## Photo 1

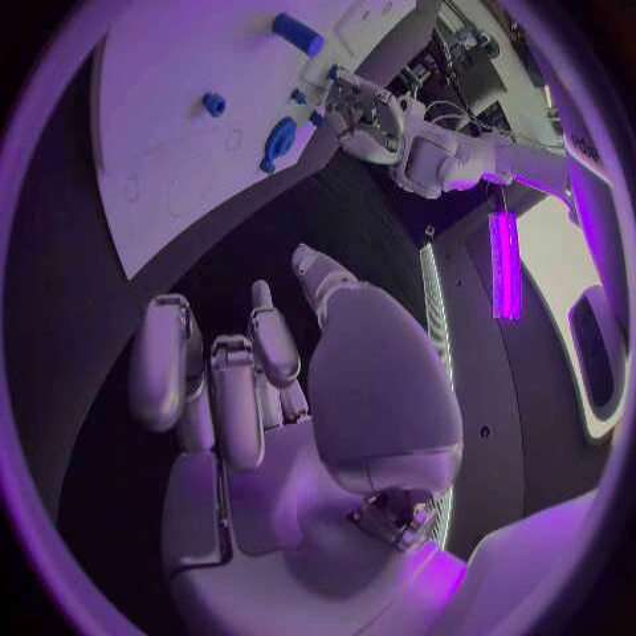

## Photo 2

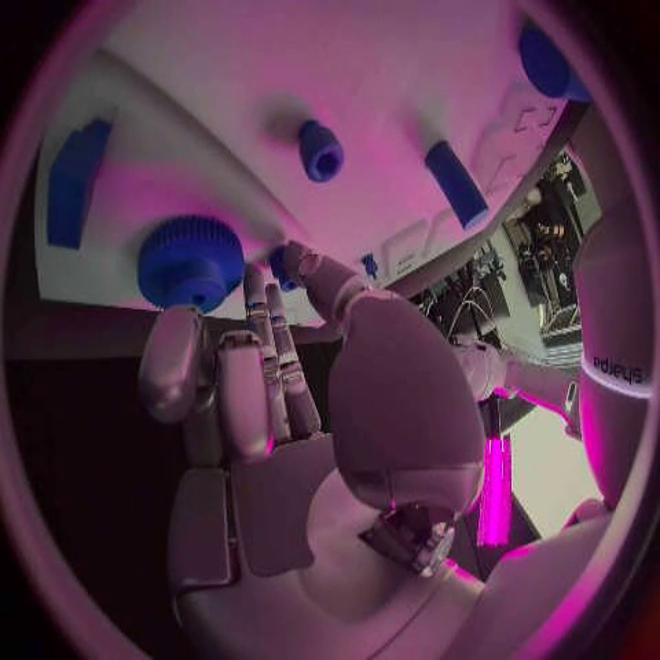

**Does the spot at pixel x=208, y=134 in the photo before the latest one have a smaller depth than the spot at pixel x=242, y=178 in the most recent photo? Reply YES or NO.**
NO

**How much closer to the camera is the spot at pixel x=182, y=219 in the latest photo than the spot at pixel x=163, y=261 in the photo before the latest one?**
4.6 inches

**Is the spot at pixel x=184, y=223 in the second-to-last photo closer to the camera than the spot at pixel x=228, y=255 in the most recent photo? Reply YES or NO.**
NO

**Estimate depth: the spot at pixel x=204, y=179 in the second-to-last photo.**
6.0 inches

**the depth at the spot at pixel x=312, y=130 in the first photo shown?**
11.7 inches

